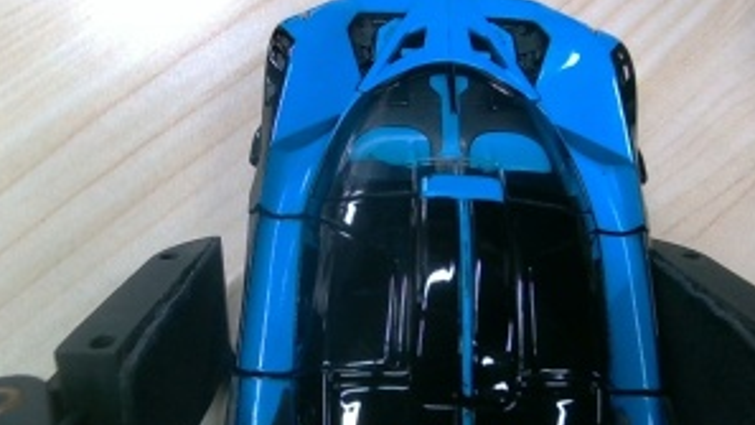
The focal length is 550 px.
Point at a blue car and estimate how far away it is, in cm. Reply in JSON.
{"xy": [448, 408], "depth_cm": 6.5}
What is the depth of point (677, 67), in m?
0.13
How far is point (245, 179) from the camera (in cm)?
11.7
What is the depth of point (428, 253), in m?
0.07
